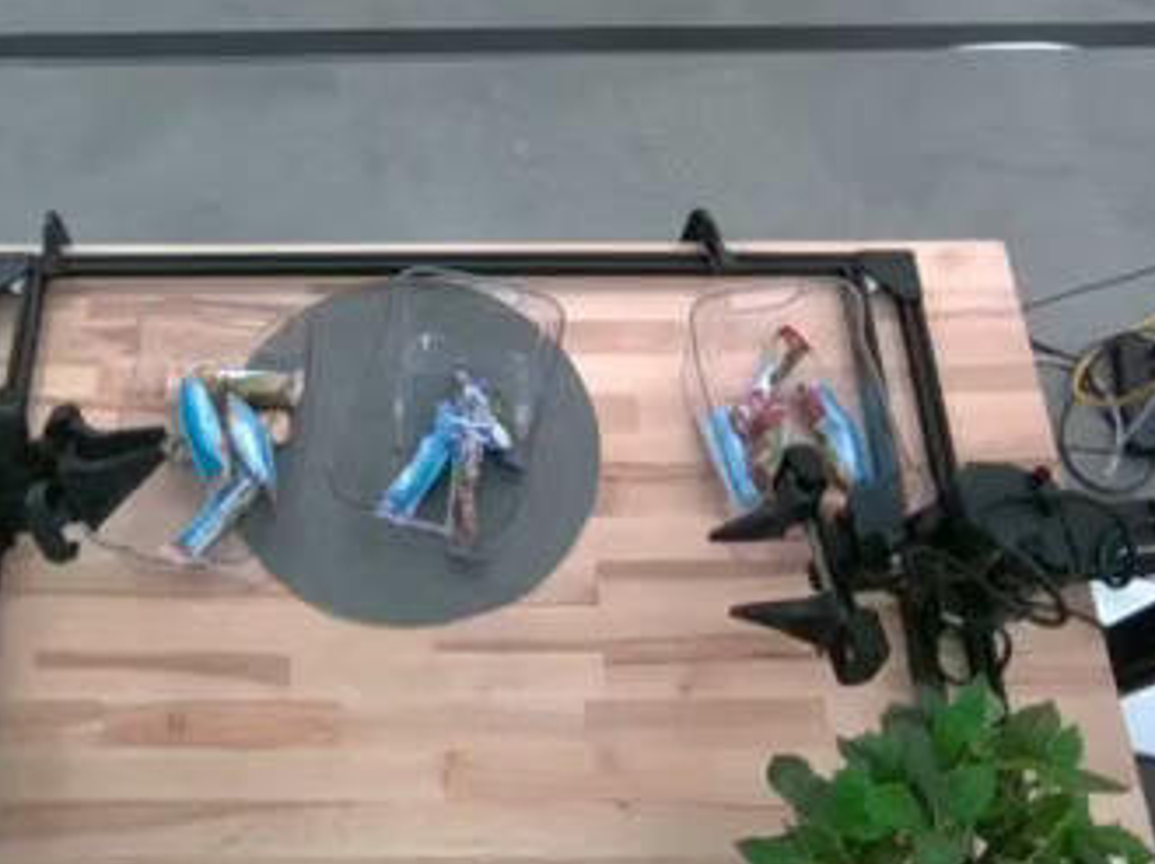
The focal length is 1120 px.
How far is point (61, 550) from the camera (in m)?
0.799
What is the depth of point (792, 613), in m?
0.829
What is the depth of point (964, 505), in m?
0.790
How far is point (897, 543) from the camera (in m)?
0.784
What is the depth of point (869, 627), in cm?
80.0
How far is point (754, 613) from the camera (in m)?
0.840
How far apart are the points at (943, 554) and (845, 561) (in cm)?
7.0
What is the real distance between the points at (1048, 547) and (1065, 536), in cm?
1.8
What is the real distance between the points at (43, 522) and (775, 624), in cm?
54.6
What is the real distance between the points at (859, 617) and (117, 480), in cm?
55.9
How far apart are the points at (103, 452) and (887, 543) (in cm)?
59.9
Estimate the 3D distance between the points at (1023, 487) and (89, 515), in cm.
67.5
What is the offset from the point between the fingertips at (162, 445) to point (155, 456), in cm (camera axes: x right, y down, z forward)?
0.0, 0.8, -2.2
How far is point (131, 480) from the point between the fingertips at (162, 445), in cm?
4.1
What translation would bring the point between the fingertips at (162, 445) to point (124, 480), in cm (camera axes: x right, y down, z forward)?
-2.3, 2.6, -2.9
